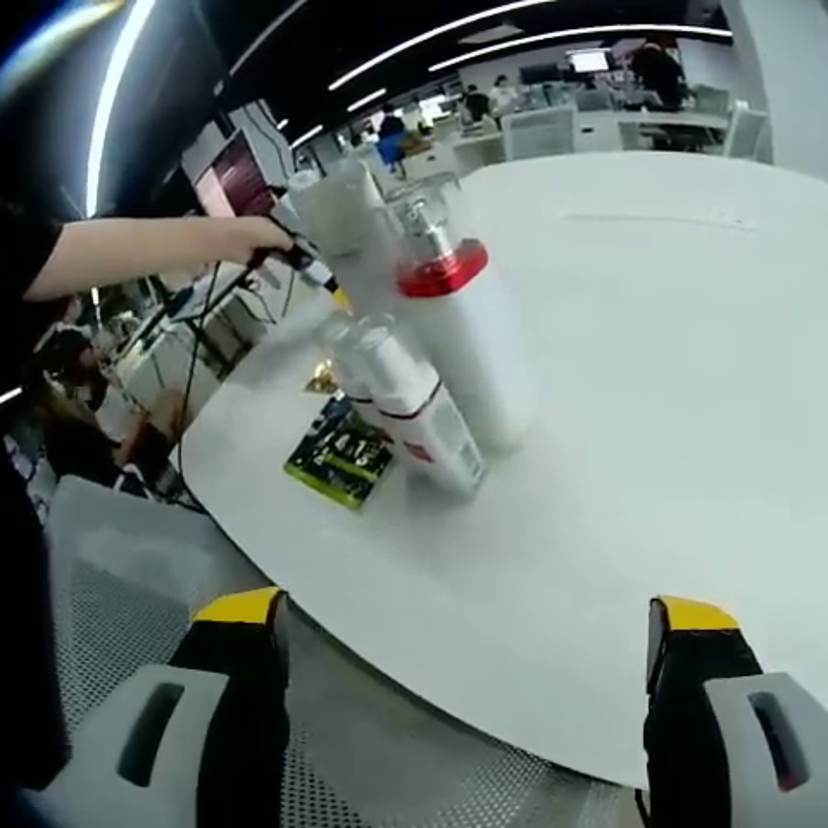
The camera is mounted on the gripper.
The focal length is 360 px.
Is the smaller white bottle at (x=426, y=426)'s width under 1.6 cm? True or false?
false
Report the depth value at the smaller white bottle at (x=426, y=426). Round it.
Estimated at 17 cm.
